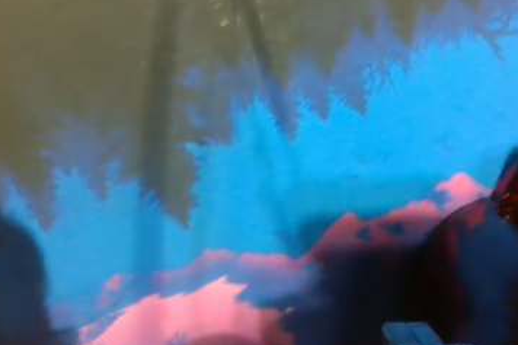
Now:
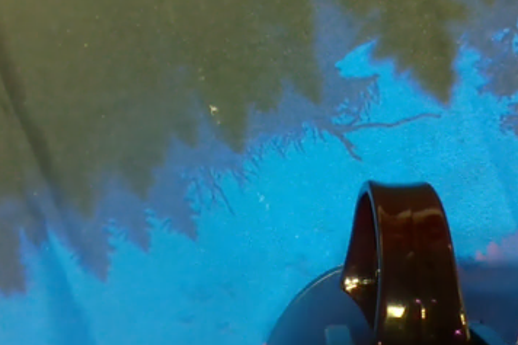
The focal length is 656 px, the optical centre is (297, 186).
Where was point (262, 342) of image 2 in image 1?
[410, 199]
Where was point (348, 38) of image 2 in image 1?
out of view
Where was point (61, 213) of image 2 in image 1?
[264, 82]
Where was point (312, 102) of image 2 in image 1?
[471, 9]
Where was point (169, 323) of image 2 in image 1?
[340, 178]
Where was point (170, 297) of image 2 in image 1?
[343, 157]
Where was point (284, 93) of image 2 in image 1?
[450, 0]
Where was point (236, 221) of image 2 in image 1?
[399, 102]
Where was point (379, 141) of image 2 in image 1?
out of view
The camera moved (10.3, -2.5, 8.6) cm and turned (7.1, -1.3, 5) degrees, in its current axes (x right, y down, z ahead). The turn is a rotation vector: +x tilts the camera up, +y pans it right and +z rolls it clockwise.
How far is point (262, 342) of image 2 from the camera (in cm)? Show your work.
In image 1: (410, 199)
Lens distortion: small
Without the rotation = (410, 199) rotated by (-7.1, 1.3, -5) degrees = (431, 270)
Disparity in x = 431 − 262 = 169 px
Pixels from centre = 431 − 297 = 134 px
Depth = (focal length × move right − pixels from centre × move ahead) / disparity = (656 × 10.3 − 134 × 8.6) / 169 = (6756.8 − 1152.4) / 169 = 5604.4 / 169 = 33.2 cm
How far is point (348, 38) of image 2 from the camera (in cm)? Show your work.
In image 1: out of view, so can't triangulate
Depth by eye ≈ 33.5 cm
